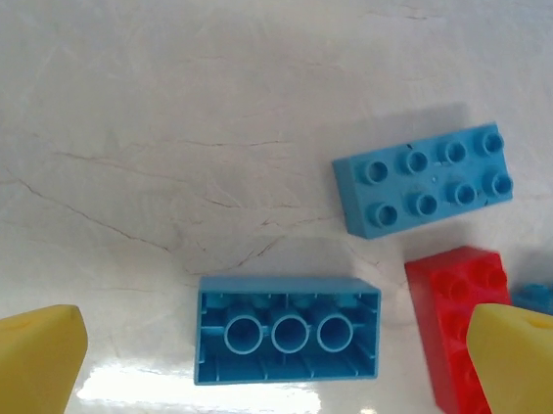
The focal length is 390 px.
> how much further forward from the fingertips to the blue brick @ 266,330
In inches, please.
1.3 inches
